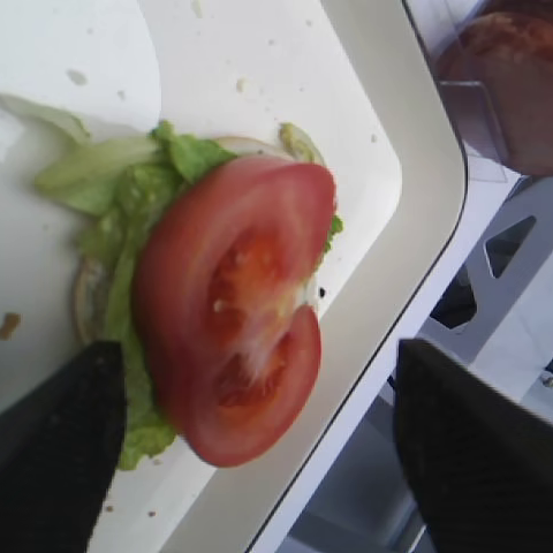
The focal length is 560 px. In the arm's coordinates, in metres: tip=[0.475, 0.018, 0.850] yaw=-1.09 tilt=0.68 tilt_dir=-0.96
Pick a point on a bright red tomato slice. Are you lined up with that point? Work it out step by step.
Bright red tomato slice: at (226, 262)
Going straight down, the gripper lands at: (199, 341)
Offset right in the image ~ 0.008 m
Offset up in the image ~ 0.020 m
Image right, in the arm's axes = (cos(yaw), sin(yaw)) = (cos(-1.09), sin(-1.09)) = (0.462, -0.887)
Image up, in the arm's axes = (-sin(yaw), cos(yaw)) = (0.887, 0.462)
Move = offset right * image right + offset up * image up = 0.008 * (0.462, -0.887) + 0.020 * (0.887, 0.462) = (0.021, 0.002) m
Goal = tip + move = (0.475, 0.018) + (0.021, 0.002) = (0.496, 0.020) m
Length of the move = sqrt(0.021**2 + 0.002**2) = 0.021 m
Lined up (within 0.02 m)? 0.021 >= 0.02, so no
